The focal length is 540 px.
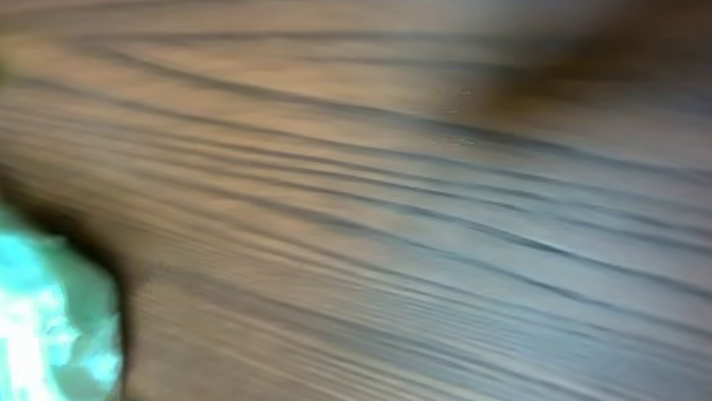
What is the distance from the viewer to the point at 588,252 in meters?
0.12

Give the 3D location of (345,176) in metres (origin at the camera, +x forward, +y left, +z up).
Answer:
(0.130, 0.003, 0.006)

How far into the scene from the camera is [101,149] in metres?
0.16

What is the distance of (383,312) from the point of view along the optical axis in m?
0.15

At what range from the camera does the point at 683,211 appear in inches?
4.14

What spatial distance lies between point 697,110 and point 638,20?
0.02 metres

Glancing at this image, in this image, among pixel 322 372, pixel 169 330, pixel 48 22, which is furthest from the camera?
pixel 169 330

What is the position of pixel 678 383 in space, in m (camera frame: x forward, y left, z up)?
(0.123, -0.070, -0.040)

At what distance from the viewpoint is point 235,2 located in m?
0.12

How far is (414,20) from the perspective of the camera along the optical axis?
0.11m

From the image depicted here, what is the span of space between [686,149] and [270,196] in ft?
0.30

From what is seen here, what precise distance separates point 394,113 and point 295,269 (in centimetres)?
5.8

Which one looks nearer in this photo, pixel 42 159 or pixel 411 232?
pixel 411 232

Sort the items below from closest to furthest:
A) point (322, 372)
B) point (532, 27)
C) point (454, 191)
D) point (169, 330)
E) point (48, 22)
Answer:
point (532, 27)
point (454, 191)
point (48, 22)
point (322, 372)
point (169, 330)

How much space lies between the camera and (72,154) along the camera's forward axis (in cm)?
16.7

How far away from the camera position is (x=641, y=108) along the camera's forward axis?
100mm

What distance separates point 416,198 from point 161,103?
0.07 m

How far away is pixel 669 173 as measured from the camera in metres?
0.10

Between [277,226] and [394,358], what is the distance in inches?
2.01

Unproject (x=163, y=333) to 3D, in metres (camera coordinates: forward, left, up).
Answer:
(0.198, 0.074, -0.051)

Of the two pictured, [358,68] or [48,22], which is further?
[48,22]

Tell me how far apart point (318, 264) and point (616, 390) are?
0.08 metres
